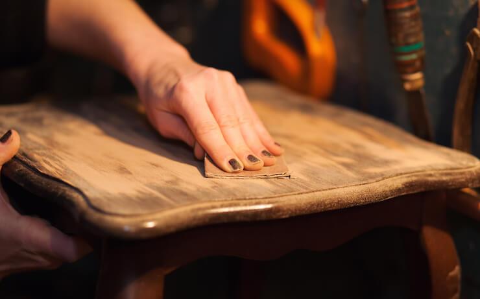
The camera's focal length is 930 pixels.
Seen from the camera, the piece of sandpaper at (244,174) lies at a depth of 99.2 cm.
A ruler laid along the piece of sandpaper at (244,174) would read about 9.0 cm.
